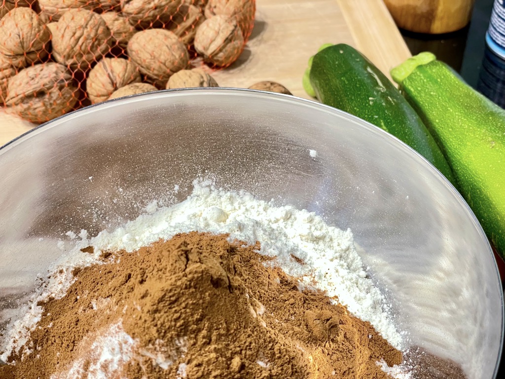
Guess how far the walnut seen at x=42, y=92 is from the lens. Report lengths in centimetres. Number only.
41.8
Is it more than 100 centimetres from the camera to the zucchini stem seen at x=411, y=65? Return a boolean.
False
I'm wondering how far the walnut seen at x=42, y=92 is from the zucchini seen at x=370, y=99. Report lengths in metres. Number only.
0.183
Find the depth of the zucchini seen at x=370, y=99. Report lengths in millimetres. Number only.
398
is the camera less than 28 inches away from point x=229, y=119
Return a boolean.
True
